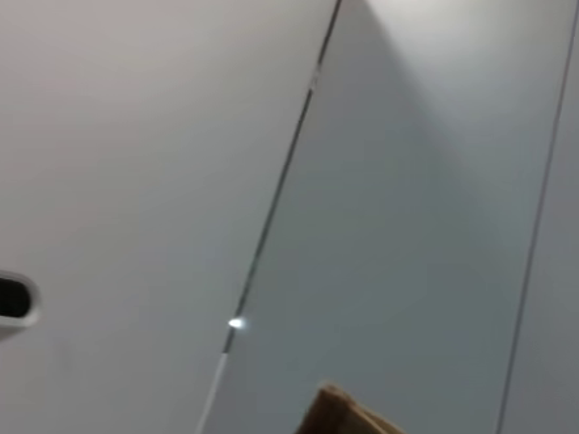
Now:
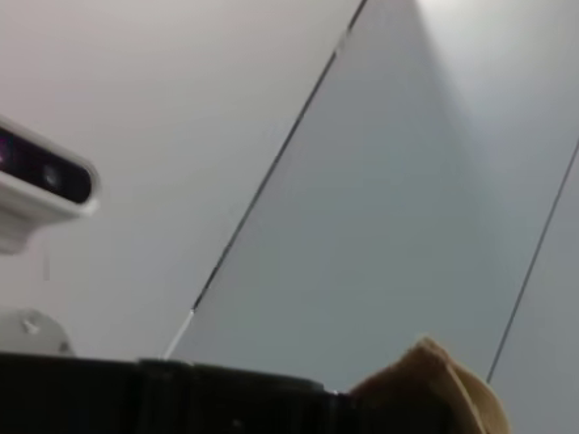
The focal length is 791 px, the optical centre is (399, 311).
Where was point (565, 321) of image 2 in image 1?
[577, 308]
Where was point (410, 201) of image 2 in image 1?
[406, 218]
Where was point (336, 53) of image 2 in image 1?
[311, 90]
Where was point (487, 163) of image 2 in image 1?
[473, 163]
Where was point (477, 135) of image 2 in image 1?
[458, 138]
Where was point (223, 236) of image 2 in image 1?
[238, 292]
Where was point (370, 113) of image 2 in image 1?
[353, 140]
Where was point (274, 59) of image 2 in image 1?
[251, 110]
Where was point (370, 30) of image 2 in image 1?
[339, 58]
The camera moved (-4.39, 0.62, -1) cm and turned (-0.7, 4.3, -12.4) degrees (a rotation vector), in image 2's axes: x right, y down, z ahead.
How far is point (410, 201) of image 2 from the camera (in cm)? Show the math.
In image 1: (406, 218)
Lens distortion: small
Corrected for the turn = (406, 218) rotated by (0.7, -4.3, 12.4) degrees = (368, 205)
Disparity in x = 368 - 410 = -42 px
Pixels from centre = 368 - 399 = -31 px
Depth = (focal length × move right - pixels from centre × move ahead) / disparity = (791 × (-4.39) - (-31) × (-1)) / (-42) = (-3472.49 - 31) / (-42) = -3503.49 / (-42) = 83.4 cm
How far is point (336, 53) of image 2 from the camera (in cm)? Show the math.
In image 1: (311, 90)
Lens distortion: small
Corrected for the turn = (311, 90) rotated by (0.7, -4.3, 12.4) degrees = (302, 57)
Disparity in x = 302 - 336 = -34 px
Pixels from centre = 302 - 399 = -97 px
Depth = (focal length × move right - pixels from centre × move ahead) / disparity = (791 × (-4.39) - (-97) × (-1)) / (-34) = (-3472.49 - 97) / (-34) = -3569.49 / (-34) = 105.0 cm
